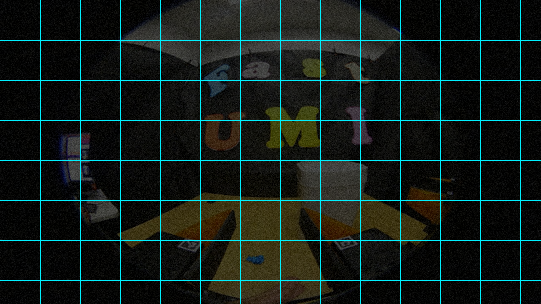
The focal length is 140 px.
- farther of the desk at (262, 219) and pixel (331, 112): pixel (331, 112)
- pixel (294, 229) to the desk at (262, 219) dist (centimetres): 13.9
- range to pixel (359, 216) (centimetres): 41.2
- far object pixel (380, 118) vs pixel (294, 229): pixel (380, 118)
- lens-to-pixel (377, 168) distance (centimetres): 69.0
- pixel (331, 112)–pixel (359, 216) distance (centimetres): 66.6
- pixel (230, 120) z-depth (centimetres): 78.6
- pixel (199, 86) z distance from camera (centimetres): 78.7
